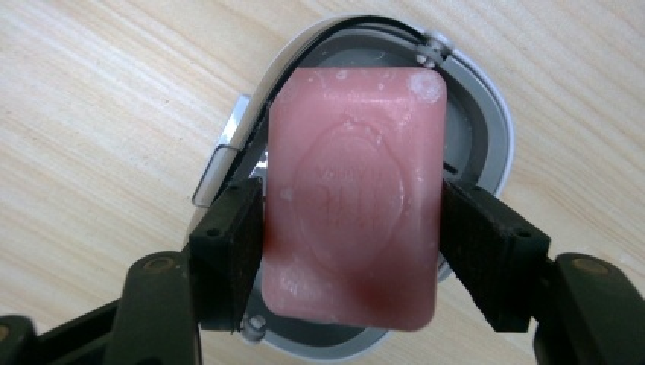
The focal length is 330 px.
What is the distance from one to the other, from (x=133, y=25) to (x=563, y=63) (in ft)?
0.627

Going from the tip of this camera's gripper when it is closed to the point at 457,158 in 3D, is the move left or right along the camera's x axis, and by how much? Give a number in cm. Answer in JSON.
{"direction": "right", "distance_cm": 5.3}

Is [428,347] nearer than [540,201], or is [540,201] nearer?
[540,201]

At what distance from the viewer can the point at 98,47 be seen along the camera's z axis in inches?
5.79

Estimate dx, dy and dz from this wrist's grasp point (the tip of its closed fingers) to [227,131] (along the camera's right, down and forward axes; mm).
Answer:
(-52, -30, 40)

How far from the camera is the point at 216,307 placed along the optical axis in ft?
0.237

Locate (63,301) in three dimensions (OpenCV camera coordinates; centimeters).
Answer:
(-15.0, 6.9, 19.0)

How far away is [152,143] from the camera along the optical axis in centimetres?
16.0

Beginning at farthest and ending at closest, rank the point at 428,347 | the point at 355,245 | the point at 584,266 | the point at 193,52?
the point at 428,347 → the point at 193,52 → the point at 355,245 → the point at 584,266

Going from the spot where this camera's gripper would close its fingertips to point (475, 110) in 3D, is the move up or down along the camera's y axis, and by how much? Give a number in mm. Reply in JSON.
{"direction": "up", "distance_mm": 38}

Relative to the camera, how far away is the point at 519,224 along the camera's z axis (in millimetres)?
73

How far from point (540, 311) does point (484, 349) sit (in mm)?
154

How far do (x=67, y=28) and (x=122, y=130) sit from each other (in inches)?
1.88

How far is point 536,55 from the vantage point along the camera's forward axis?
145mm

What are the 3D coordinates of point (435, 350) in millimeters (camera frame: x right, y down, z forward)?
(68, 100, 195)

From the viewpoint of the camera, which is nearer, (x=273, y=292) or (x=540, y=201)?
(x=273, y=292)

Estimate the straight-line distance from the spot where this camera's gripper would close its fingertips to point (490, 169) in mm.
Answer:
72

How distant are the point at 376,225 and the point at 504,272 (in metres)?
0.030

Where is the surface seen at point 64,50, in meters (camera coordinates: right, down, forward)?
(-0.116, -0.059, 0.148)

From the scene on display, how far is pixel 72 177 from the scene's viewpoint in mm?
166

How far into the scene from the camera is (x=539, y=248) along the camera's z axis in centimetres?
6.8

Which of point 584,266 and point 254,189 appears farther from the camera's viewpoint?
point 254,189

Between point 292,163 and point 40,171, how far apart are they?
155 mm

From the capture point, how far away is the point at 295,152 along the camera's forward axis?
0.088 meters

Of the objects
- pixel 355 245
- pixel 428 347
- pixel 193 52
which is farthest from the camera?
pixel 428 347

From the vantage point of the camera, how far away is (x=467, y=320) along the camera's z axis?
0.189 meters

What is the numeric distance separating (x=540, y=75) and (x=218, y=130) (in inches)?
5.90
